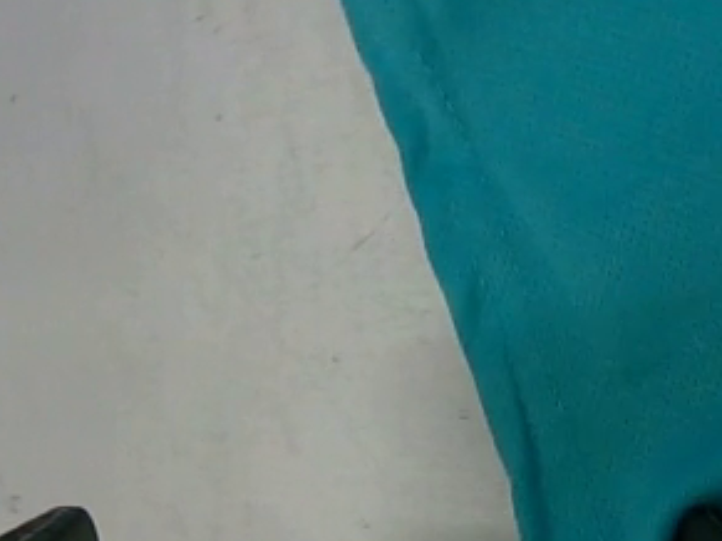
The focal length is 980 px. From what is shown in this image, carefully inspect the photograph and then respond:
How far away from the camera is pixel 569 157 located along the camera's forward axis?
0.16 m

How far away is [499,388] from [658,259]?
0.04 m

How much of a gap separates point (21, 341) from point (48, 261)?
3.1 centimetres

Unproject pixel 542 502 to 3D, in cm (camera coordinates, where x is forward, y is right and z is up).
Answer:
(16.0, 3.0, -3.9)

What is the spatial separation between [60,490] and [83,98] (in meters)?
0.12

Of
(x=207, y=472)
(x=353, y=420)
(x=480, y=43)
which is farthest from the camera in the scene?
(x=207, y=472)

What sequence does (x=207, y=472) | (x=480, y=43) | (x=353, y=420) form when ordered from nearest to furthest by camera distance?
(x=480, y=43) → (x=353, y=420) → (x=207, y=472)

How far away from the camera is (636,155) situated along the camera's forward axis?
15.2cm

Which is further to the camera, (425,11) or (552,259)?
(425,11)

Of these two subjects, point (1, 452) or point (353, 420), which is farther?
point (1, 452)

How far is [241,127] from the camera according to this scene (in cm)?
23.2

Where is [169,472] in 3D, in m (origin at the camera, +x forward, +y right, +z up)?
(0.251, -0.050, -0.053)

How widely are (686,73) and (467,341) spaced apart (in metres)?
0.06

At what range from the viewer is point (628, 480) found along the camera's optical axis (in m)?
0.15

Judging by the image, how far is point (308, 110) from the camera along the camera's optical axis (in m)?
0.21

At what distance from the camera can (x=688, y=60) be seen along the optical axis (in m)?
0.15

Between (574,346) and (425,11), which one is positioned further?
(425,11)

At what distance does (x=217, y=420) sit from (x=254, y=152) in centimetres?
6.4

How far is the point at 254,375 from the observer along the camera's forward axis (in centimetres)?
22.5

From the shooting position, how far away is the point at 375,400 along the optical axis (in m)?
0.20

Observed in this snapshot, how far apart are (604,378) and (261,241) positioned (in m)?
0.10

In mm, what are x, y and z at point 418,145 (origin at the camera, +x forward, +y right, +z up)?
(186, 11, 23)

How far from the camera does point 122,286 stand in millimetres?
270
